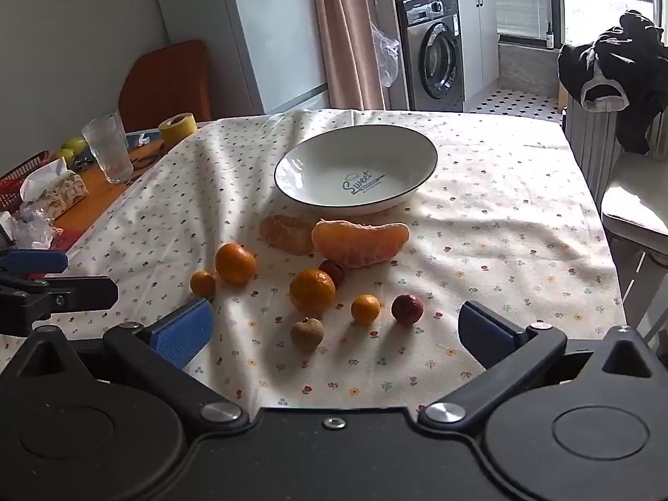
**how long the peeled orange citrus segment near (355, 245) is? (Unit: centimetres)**
~8.6cm.

**I need the width of the peeled orange citrus segment near (355, 245). (Unit: centimetres)**
~4.1cm.

**is the brown fruit near (307, 333) over 6cm wide
Answer yes or no.**
No.

**Given the peeled orange citrus segment near (355, 245) and the small yellowish round fruit near (367, 307), return the one farther from the camera.**
The peeled orange citrus segment.

